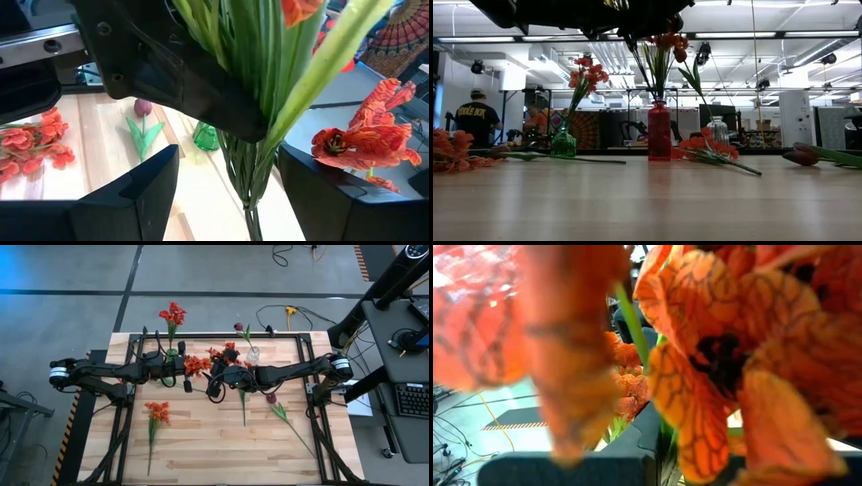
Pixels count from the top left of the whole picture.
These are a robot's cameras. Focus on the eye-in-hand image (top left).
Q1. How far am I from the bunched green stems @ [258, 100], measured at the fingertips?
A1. From the end effector fingertips to the bunched green stems @ [258, 100] it is 0.038 meters.

